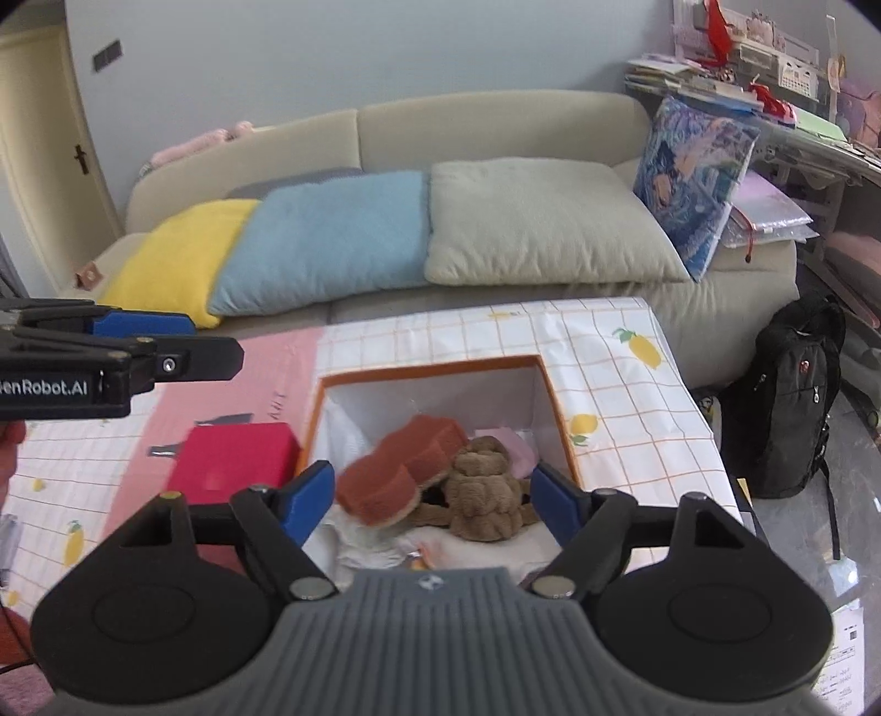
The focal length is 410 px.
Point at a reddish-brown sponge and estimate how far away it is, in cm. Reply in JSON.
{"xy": [402, 468], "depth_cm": 32.0}
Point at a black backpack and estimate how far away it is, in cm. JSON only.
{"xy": [788, 397], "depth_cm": 58.0}
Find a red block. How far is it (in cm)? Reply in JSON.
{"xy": [237, 460], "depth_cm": 32.1}
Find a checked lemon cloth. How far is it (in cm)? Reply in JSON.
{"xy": [634, 386], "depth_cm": 48.6}
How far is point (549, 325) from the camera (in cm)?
57.6
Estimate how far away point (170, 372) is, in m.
0.128
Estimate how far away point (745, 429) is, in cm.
66.8
